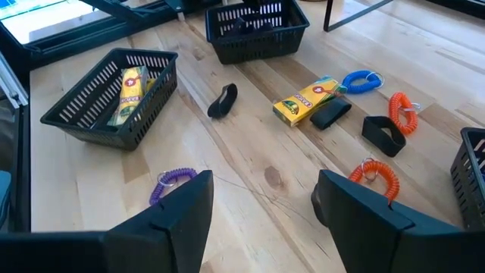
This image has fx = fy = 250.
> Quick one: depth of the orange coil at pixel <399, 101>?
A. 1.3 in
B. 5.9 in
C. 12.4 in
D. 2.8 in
C
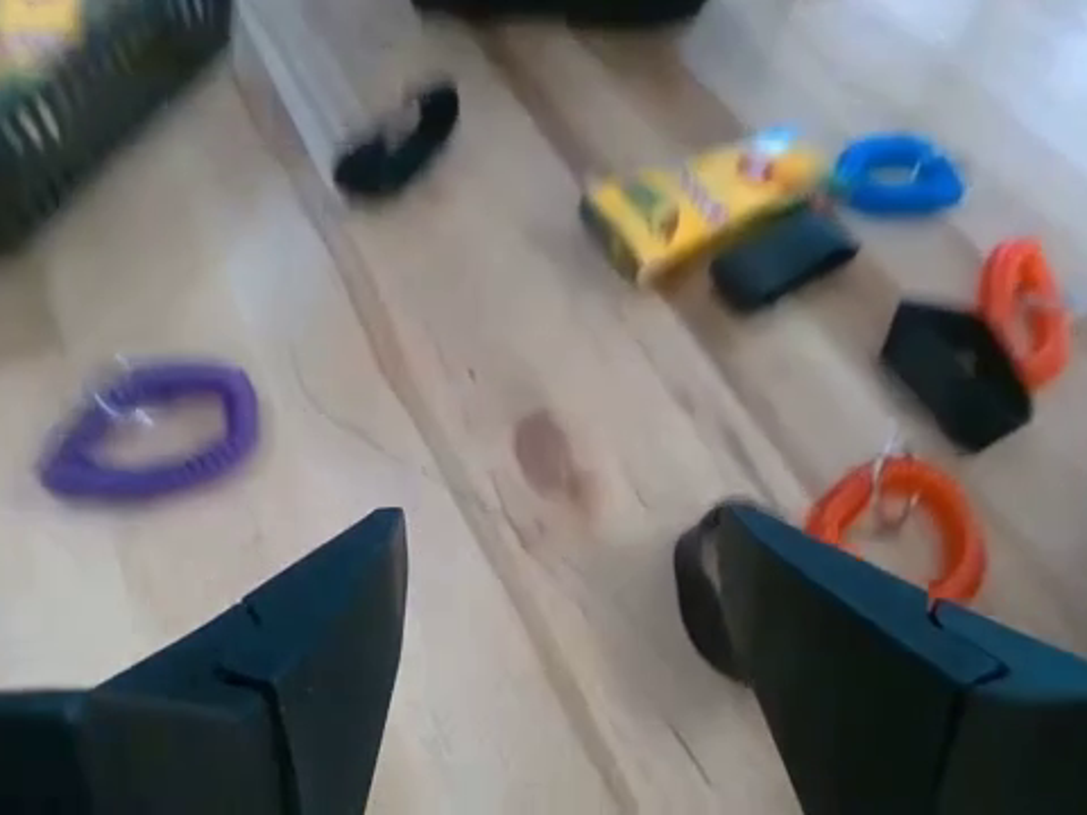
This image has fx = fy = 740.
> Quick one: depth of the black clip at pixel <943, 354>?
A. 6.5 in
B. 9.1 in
B
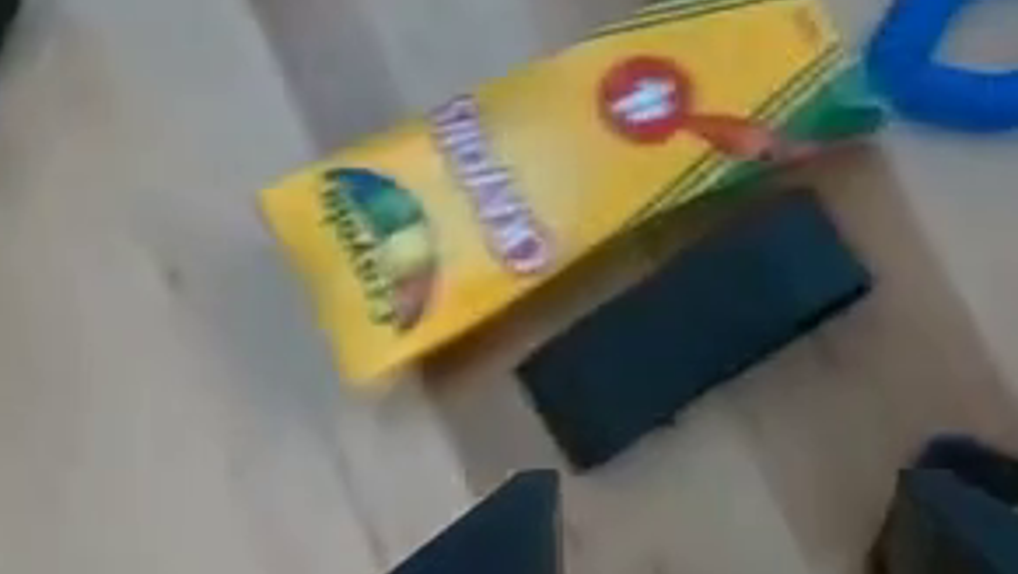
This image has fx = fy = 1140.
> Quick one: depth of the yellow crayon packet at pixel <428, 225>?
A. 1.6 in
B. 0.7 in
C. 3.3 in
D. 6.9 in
D
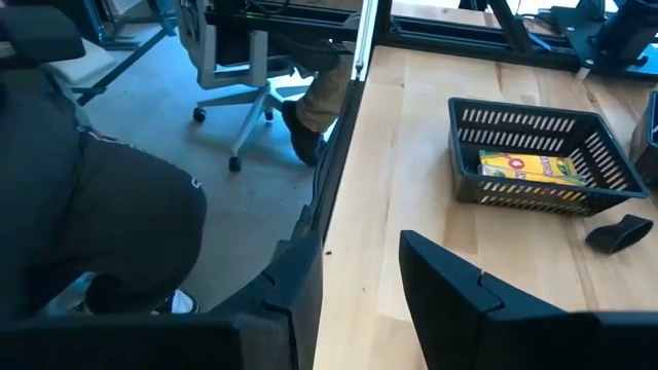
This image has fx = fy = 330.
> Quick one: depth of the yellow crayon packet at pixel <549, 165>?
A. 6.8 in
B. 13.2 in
B
